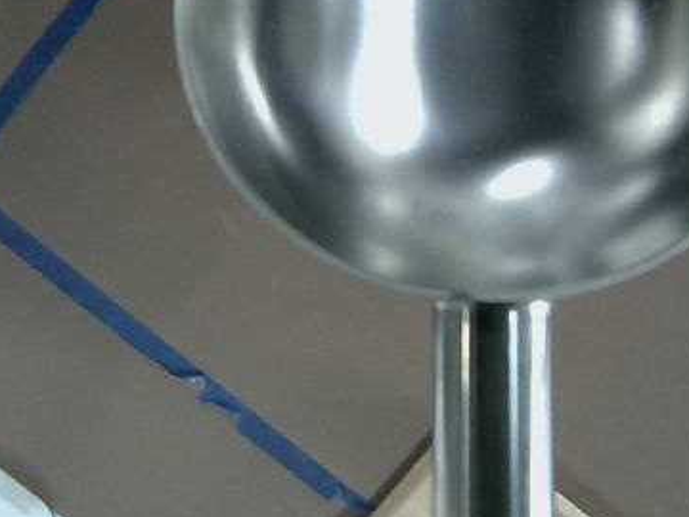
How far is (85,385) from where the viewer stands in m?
0.36

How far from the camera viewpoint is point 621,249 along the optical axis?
0.13m

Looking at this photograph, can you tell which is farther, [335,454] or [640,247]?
[335,454]

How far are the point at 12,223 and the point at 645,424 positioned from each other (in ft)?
0.86

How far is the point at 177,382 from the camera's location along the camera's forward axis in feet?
1.19

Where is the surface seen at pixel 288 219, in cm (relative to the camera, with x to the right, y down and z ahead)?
(-0.9, -0.6, 14.1)

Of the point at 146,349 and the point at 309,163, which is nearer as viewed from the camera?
the point at 309,163

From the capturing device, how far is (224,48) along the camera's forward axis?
0.465ft

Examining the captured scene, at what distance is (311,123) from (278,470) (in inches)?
10.02

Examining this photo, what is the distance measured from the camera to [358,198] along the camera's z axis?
133mm

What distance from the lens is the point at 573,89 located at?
0.422 feet

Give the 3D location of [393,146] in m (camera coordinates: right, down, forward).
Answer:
(0.007, -0.017, 0.131)

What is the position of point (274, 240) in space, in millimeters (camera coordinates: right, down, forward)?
(-27, -7, 350)

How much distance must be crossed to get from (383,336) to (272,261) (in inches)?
2.08

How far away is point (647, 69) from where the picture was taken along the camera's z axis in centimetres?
13.0

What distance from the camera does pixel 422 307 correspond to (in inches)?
13.81

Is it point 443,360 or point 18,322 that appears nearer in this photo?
point 443,360

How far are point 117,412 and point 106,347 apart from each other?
0.03m

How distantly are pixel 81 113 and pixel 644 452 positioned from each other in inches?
10.23

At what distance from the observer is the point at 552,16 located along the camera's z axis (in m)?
0.13

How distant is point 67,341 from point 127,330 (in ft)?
0.08
